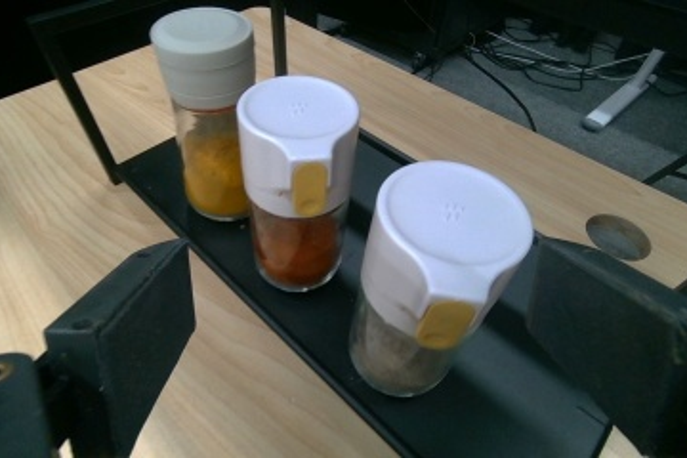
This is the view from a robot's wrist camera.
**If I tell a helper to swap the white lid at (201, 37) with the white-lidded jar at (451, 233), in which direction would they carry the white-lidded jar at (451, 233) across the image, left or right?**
Left

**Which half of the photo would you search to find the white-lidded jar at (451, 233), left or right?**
Right

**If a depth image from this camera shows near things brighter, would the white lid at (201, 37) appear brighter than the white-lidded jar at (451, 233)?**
No

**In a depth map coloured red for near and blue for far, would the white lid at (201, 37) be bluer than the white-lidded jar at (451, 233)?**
Yes

